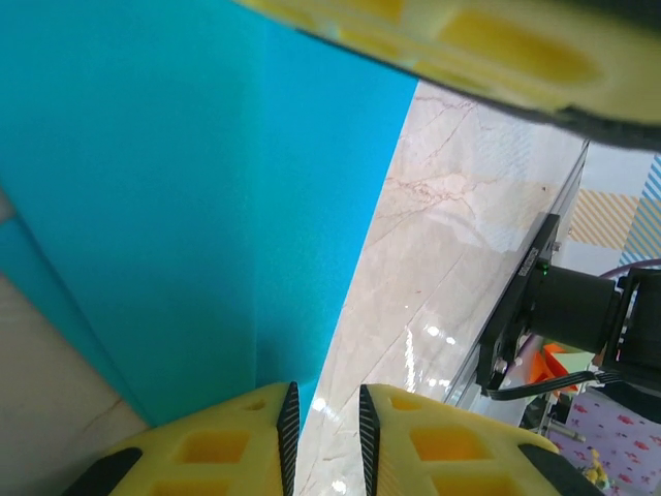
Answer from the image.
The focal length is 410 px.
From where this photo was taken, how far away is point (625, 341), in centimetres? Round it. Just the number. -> 30
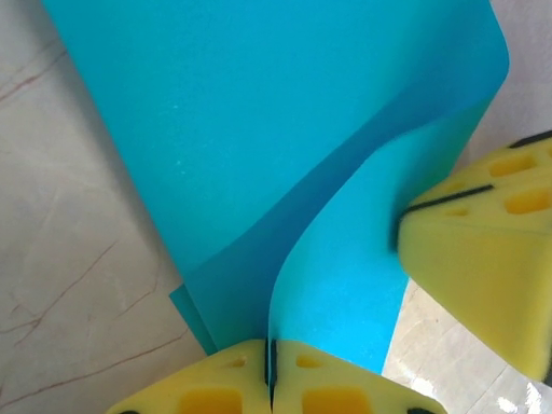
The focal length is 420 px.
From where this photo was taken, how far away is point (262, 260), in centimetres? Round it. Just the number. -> 9
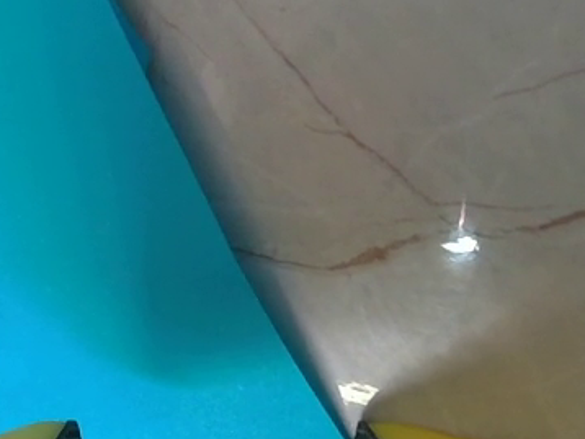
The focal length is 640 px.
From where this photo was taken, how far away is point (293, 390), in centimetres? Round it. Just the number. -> 9
